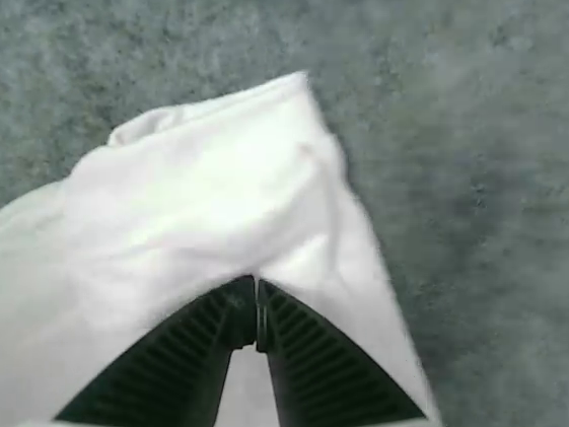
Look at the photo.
Looking at this photo, what's the depth of the white shirt near (x=185, y=205)?
0.114 m
Depth ordering question: pixel (x=553, y=271) in front of pixel (x=330, y=81) relative to the camera? (yes/no)
no
distance from camera to pixel (x=262, y=148)?
0.116 m
camera to pixel (x=305, y=165) distance pls
0.115 m
is pixel (x=260, y=410) further away than 0.3 m from cam
(yes/no)
no
Camera distance of pixel (x=240, y=383)?
0.133 m
Give me the depth of pixel (x=454, y=108).
0.140 m
